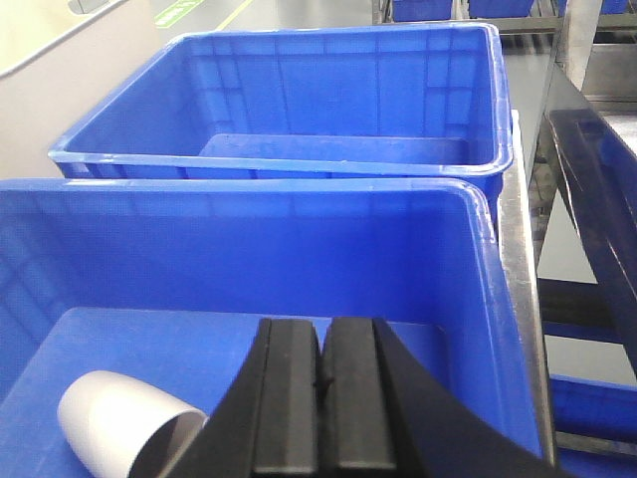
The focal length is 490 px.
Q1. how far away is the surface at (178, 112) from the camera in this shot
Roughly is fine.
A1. Approximately 675 mm.

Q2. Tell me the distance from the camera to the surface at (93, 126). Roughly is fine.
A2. Approximately 518 mm.

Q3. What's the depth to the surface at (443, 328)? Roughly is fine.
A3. Approximately 446 mm.

